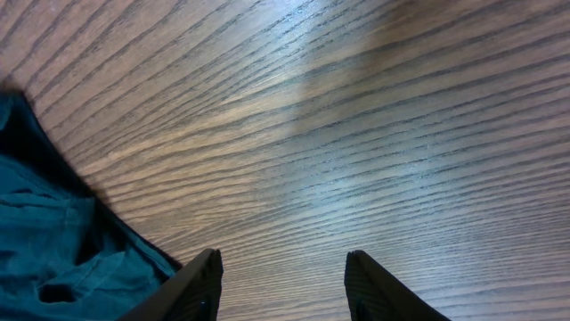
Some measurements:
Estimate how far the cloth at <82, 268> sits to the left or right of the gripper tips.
0.174 meters left

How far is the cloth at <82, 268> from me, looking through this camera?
0.248 meters

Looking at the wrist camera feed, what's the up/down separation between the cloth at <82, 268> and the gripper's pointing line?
0.119 meters down

